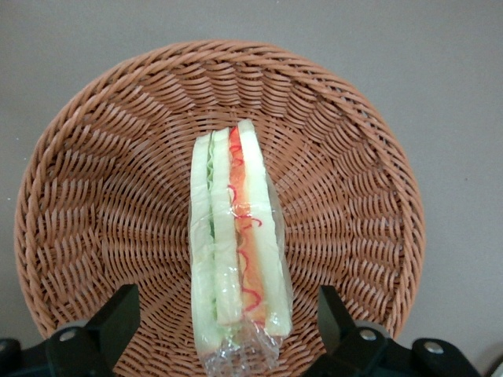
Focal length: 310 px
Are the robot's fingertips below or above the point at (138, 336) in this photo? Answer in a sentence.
The robot's fingertips appear above the point at (138, 336) in the photo.
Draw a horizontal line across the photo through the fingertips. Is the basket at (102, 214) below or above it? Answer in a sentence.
In the photo, the basket at (102, 214) is above the fingertips.
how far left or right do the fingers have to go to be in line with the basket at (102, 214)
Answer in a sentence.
To line the gripper up with the basket at (102, 214), it needs to move 11.5 cm left.
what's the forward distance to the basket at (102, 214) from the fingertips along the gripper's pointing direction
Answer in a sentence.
The basket at (102, 214) lies ahead of the gripper tips, along the gripper axis, by 9.9 cm.
